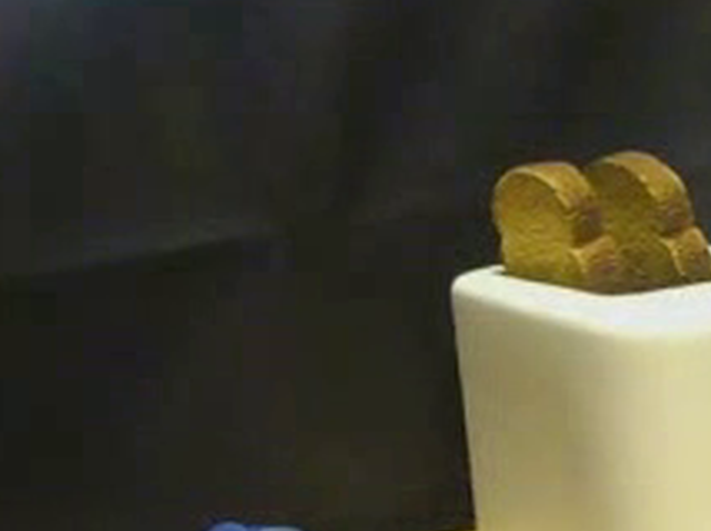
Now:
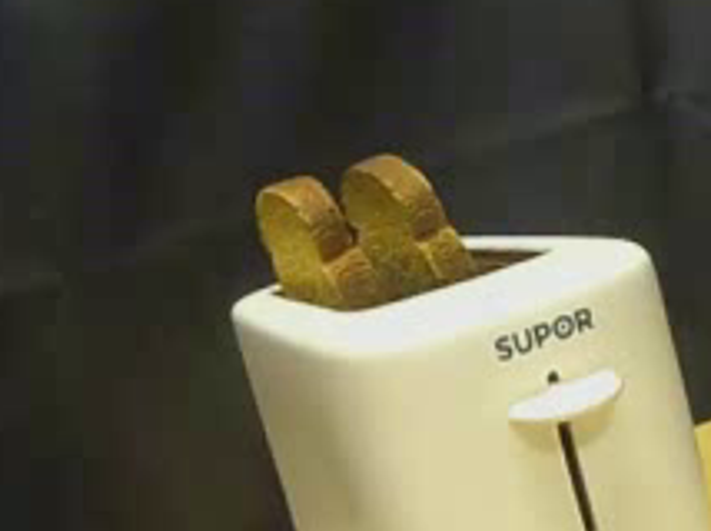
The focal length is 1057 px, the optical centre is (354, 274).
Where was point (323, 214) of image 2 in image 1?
[581, 199]
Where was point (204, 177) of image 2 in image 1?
[426, 154]
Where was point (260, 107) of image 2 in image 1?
[489, 93]
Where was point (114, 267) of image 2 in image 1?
[330, 229]
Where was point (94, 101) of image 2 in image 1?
[337, 65]
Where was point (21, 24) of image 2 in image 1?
out of view
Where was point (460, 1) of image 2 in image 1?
[694, 16]
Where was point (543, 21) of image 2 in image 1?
out of view
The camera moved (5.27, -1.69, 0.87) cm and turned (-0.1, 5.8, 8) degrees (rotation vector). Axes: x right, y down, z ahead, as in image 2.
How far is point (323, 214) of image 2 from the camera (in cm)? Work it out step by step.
In image 1: (581, 199)
Lens distortion: too large to triangulate
Estimated depth ≈ 40.0 cm
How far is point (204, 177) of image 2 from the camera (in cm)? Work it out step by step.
In image 1: (426, 154)
Lens distortion: too large to triangulate
Estimated depth ≈ 54.0 cm
